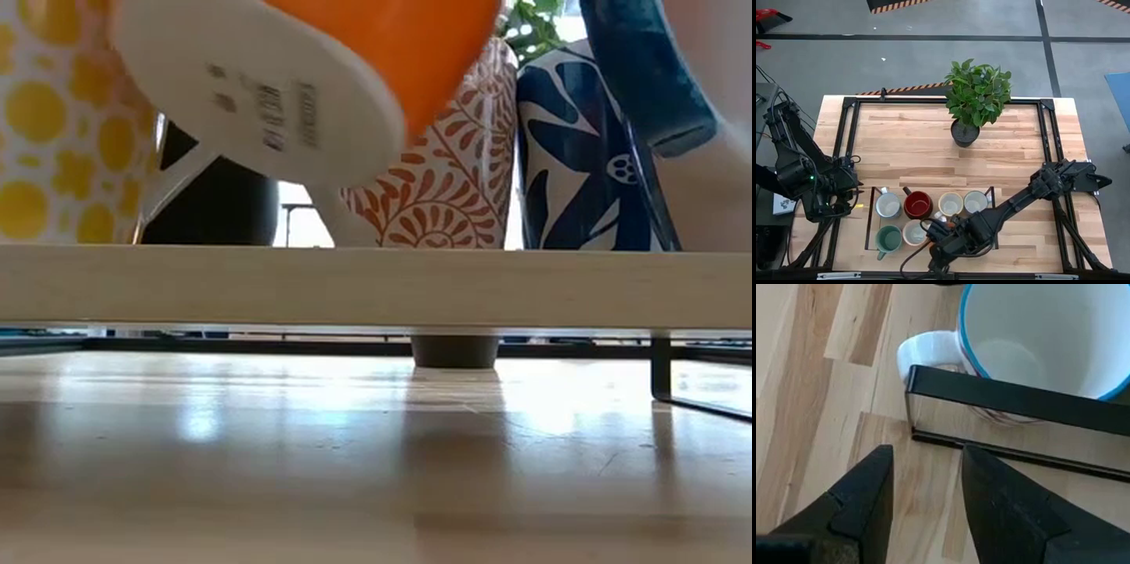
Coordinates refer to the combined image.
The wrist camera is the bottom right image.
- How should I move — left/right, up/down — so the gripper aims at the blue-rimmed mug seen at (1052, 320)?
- 8.0 cm right, then 2.3 cm up
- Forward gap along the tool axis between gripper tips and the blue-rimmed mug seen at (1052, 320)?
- around 12.5 cm
